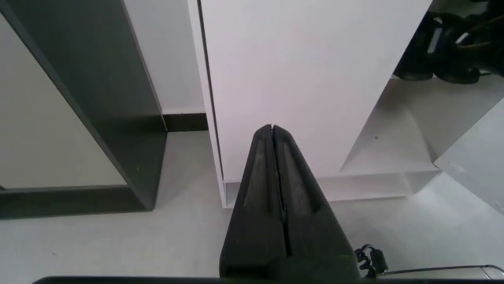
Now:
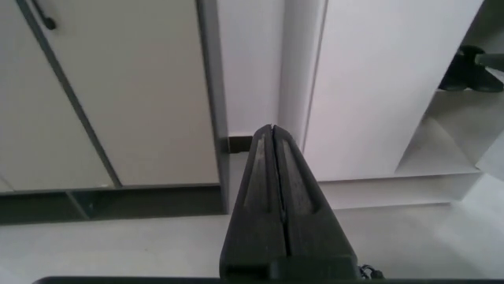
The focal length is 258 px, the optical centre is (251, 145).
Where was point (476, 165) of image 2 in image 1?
[435, 162]
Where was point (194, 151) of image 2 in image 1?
[78, 154]
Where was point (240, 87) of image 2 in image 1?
[163, 57]
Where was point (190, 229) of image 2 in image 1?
[107, 228]
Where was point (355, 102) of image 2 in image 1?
[274, 99]
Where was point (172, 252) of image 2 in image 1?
[84, 256]
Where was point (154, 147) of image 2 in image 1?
[21, 151]
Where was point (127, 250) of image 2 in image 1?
[31, 255]
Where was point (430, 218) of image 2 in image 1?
[380, 213]
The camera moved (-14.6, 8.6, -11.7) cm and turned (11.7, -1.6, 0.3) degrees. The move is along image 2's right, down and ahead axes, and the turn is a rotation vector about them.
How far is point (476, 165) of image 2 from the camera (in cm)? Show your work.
Same point in image 1: (435, 162)
Lens distortion: small
Without the rotation = (435, 162) rotated by (-11.7, 1.6, -0.3) degrees = (453, 216)
Parallax in y = 216 - 165 = 51 px
Pixels from centre = 216 - 145 = 71 px
Depth = (focal length * move down - pixels from centre * move ahead) / parallax = (258 * 8.6 - 71 * (-11.7)) / 51 = (2218.8 - (-830.7)) / 51 = 3049.5 / 51 = 59.8 cm
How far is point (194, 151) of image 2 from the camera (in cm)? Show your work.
Same point in image 1: (78, 154)
Lens distortion: small
Without the rotation = (78, 154) rotated by (-11.7, 1.6, -0.3) degrees = (84, 208)
Parallax in x = 84 - 194 = -110 px
Pixels from centre = 84 - 251 = -167 px
Depth = (focal length * move right - pixels from centre * move ahead) / parallax = (258 * (-14.6) - (-167) * (-11.7)) / (-110) = (-3766.8 - 1953.9) / (-110) = -5720.7 / (-110) = 52.0 cm
